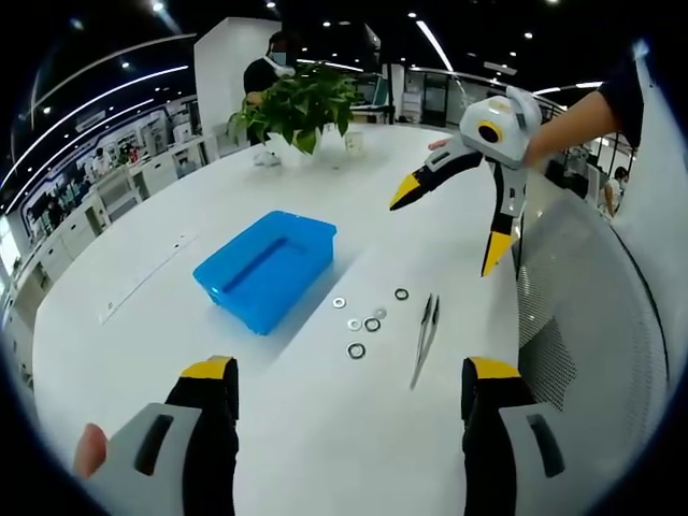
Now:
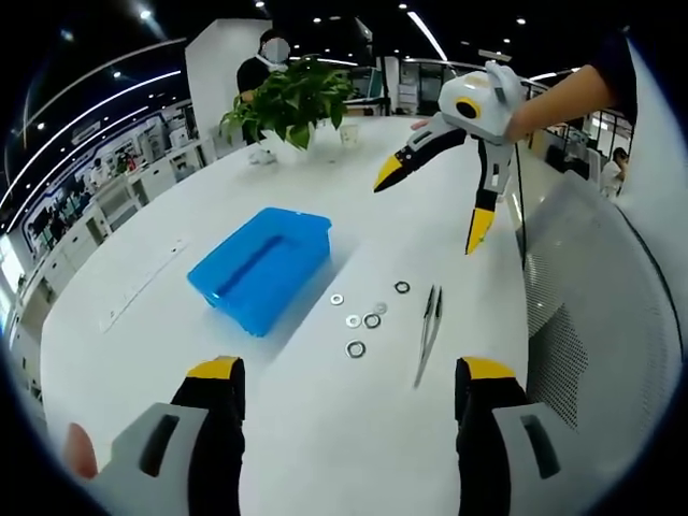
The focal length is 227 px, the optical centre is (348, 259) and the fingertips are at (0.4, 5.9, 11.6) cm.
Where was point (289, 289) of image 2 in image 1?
[293, 291]
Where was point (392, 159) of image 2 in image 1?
[410, 178]
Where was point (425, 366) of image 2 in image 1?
[421, 369]
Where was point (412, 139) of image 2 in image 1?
[430, 159]
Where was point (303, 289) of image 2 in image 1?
[307, 292]
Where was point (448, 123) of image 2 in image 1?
[467, 145]
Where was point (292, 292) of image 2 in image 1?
[297, 294]
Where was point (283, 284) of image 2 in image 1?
[289, 286]
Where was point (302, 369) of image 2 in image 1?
[304, 368]
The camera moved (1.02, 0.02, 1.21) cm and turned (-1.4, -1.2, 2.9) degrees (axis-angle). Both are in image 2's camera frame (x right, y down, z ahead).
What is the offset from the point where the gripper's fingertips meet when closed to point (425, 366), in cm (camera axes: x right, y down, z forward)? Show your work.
Same point in image 1: (421, 369)
Lens distortion: too large to triangulate
Depth by eye ≈ 18.7 cm
Right of the camera ≈ 7.2 cm
Down from the camera ≈ 10.0 cm
From the fingertips = (right, down, depth) - fingertips = (7.2, 10.0, 18.7) - (0.4, 5.9, 11.6) = (6.8, 4.1, 7.1) cm
Between the fingers? no
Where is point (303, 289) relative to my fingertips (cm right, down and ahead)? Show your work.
Same point in image 1: (307, 292)
Lens distortion: too large to triangulate
Depth by eye ≈ 27.3 cm
Right of the camera = (x - centre x) × depth / focal length = (303 - 348) × 27.3 / 227 = -5.4 cm
Down from the camera = (y - centre y) × depth / focal length = (289 - 259) × 27.3 / 227 = 3.6 cm
From the fingertips = (right, down, depth) - fingertips = (-5.4, 3.6, 27.3) - (0.4, 5.9, 11.6) = (-5.8, -2.3, 15.7) cm
Between the fingers? no
